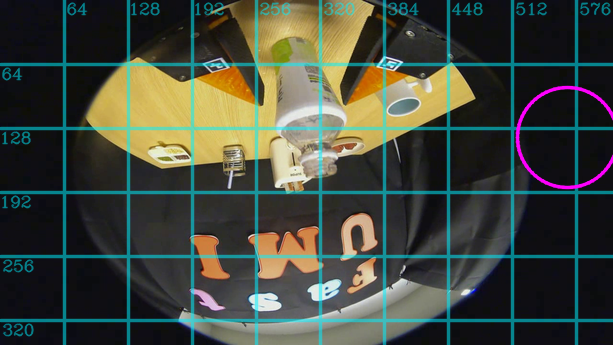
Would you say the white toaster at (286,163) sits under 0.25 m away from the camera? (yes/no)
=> no
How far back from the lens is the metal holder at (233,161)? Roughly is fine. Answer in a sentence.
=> The range from the camera to the metal holder at (233,161) is 0.49 m.
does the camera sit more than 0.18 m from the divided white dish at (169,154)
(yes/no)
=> yes
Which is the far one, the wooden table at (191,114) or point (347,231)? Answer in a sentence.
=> Between the wooden table at (191,114) and point (347,231), the greater distance from the camera belongs to point (347,231).
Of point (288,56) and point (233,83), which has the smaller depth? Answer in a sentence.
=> In the depth comparison of point (288,56) and point (233,83), the closer one is point (233,83).
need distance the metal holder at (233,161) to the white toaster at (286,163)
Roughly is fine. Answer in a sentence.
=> A straight line from the metal holder at (233,161) to the white toaster at (286,163) would be 0.18 m long.
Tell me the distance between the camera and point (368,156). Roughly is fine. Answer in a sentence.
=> The photo places point (368,156) at a depth of 0.95 m.
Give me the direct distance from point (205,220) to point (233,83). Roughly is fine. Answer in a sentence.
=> Going straight from point (205,220) to point (233,83) covers 0.70 m.
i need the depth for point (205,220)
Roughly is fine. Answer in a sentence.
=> Point (205,220) appears at a camera distance of 0.57 m.
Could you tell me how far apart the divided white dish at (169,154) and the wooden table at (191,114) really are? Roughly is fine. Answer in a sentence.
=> In the real scene, the divided white dish at (169,154) and the wooden table at (191,114) are separated by 0.28 m, point to point.
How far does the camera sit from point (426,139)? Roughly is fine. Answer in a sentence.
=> Relative to the camera, point (426,139) sits at a depth of 0.84 m.
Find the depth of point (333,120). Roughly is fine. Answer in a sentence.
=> The range from the camera to point (333,120) is 0.12 m.
